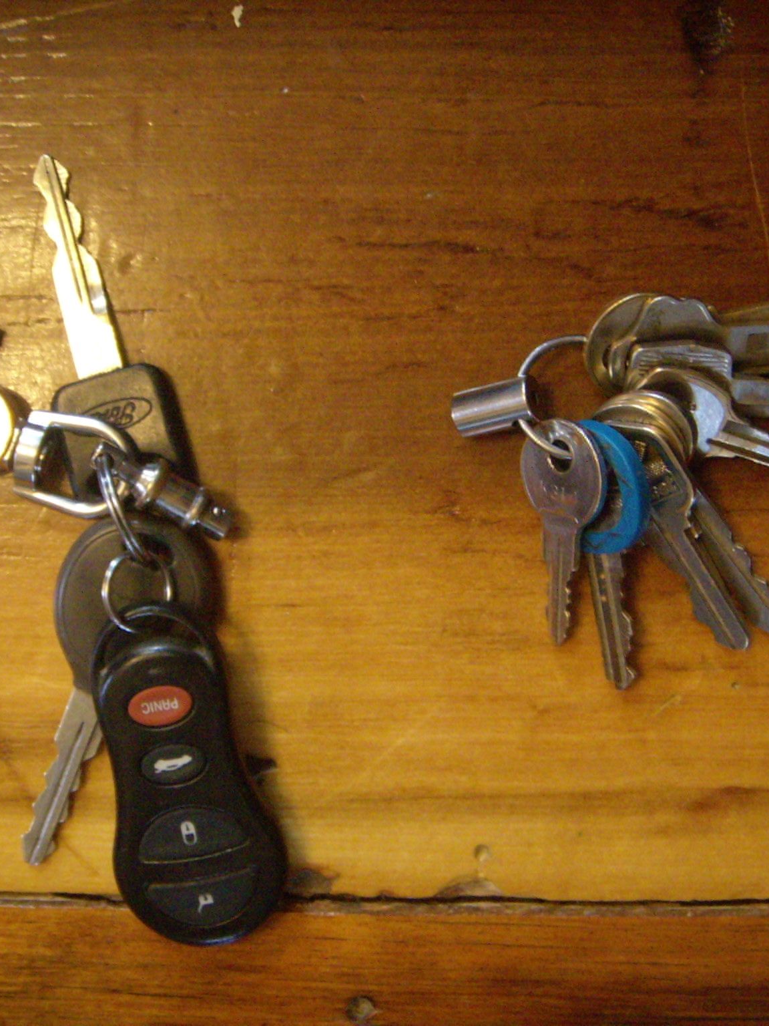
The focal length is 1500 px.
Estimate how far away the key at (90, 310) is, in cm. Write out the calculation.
Edge pixels: (44, 155), (193, 478)
True size ≈ 7.5 cm
Size in pixels = sqrt((193 - 44)^2 + (478 - 155)^2) = 356 px
Depth = focal length * true size / size in pixels = 1500 * 7.5 / 356 = 31.6 cm
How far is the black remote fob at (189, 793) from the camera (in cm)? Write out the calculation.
Edge pixels: (120, 609), (232, 940)
True size ≈ 7.1 cm
Size in pixels = sqrt((232 - 120)^2 + (940 - 609)^2) = 349 px
Depth = focal length * true size / size in pixels = 1500 * 7.1 / 349 = 30.5 cm
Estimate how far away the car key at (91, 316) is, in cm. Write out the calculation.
Edge pixels: (45, 154), (194, 478)
True size ≈ 7.5 cm
Size in pixels = sqrt((194 - 45)^2 + (478 - 154)^2) = 357 px
Depth = focal length * true size / size in pixels = 1500 * 7.5 / 357 = 31.5 cm
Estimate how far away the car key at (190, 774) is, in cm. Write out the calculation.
Edge pixels: (119, 611), (227, 940)
True size ≈ 7.0 cm
Size in pixels = sqrt((227 - 119)^2 + (940 - 611)^2) = 346 px
Depth = focal length * true size / size in pixels = 1500 * 7.0 / 346 = 30.3 cm
